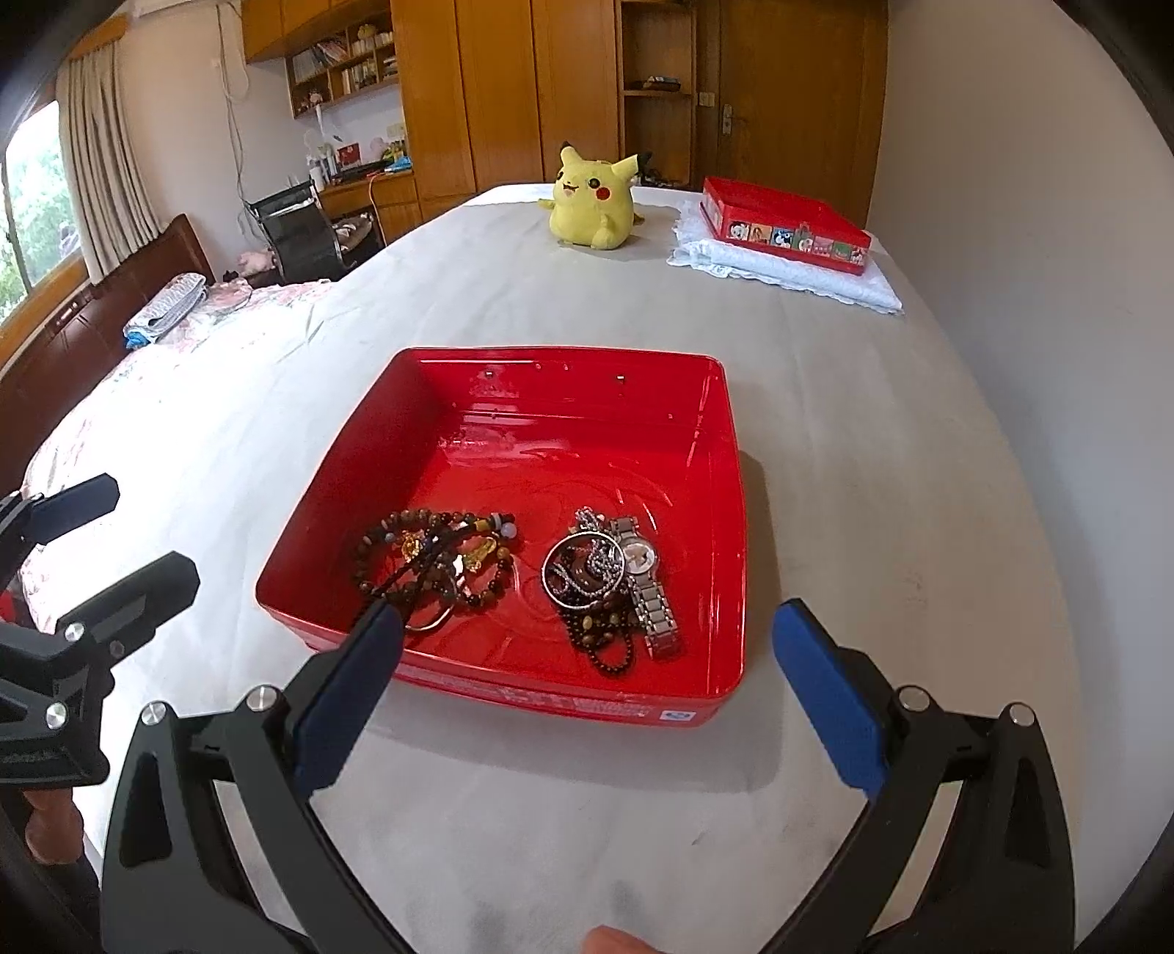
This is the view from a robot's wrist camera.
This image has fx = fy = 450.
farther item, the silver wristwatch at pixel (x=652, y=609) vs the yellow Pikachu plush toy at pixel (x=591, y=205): The yellow Pikachu plush toy.
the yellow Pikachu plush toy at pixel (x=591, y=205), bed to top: 4.9 inches.
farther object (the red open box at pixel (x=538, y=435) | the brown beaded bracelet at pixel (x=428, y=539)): The red open box.
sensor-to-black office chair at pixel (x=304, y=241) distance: 69.9 inches.
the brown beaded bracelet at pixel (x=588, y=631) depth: 9.4 inches.
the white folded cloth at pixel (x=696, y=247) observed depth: 22.1 inches.
